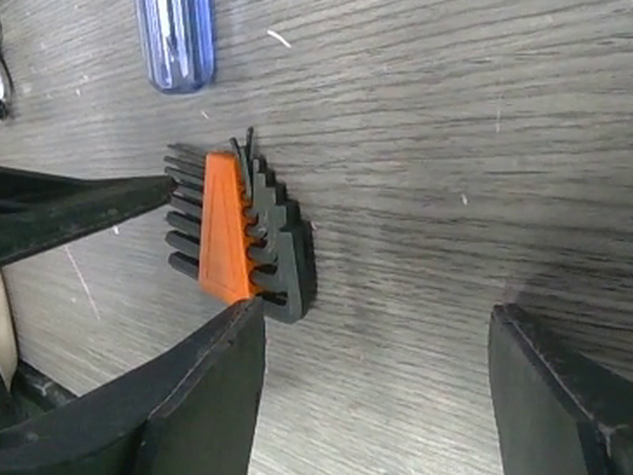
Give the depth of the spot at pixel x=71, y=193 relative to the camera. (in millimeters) From where the picture was taken, the spot at pixel x=71, y=193 is about 208 mm away.
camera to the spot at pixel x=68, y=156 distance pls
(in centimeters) The estimated depth of the spot at pixel x=68, y=156 from the camera is 32.3 cm.
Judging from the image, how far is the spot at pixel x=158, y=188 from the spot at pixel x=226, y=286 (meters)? A string stretched from the spot at pixel x=158, y=188 to the spot at pixel x=226, y=286 would measure 0.039 m.
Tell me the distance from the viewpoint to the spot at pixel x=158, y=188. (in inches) Measured from the camera, the spot at pixel x=158, y=188 is 8.1 in away.
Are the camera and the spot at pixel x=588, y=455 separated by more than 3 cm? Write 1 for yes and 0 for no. 1
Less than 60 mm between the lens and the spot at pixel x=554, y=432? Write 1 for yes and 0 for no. 0
